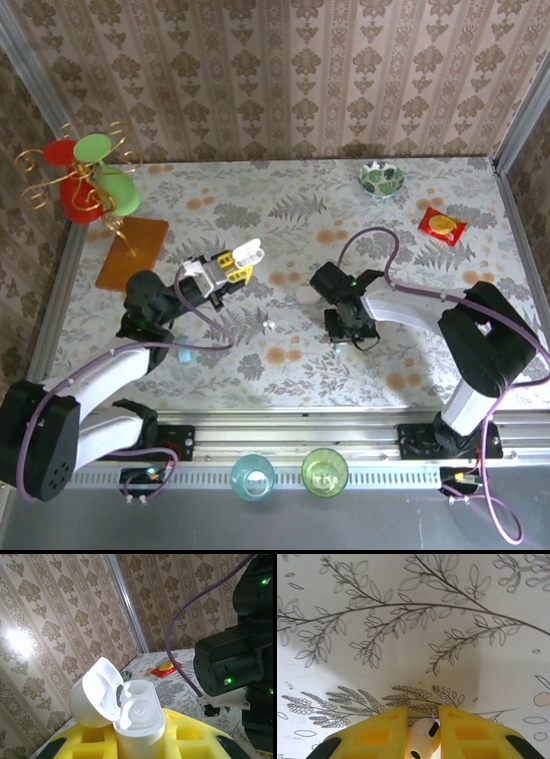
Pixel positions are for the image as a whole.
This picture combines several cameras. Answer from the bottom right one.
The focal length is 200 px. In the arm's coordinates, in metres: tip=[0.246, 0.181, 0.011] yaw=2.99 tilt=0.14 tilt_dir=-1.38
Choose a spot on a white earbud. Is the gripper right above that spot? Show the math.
White earbud: at (421, 741)
Where the gripper would land: (422, 715)
Error right in the picture ≈ 0.000 m
Error up in the picture ≈ -0.004 m
Picture right, in the arm's axes = (cos(yaw), sin(yaw)) = (cos(2.99), sin(2.99)) = (-0.989, 0.151)
Picture up, in the arm's axes = (-sin(yaw), cos(yaw)) = (-0.151, -0.989)
Move = error right × picture right + error up × picture up = 0.000 × (-0.989, 0.151) + (-0.004) × (-0.151, -0.989) = (0.001, 0.004) m
Target = tip + move = (0.246, 0.181) + (0.001, 0.004) = (0.247, 0.185) m
Distance to move = √(0.001² + 0.004²) = 0.004 m
Lined up (within 0.02 m)? 0.004 < 0.02, so yes
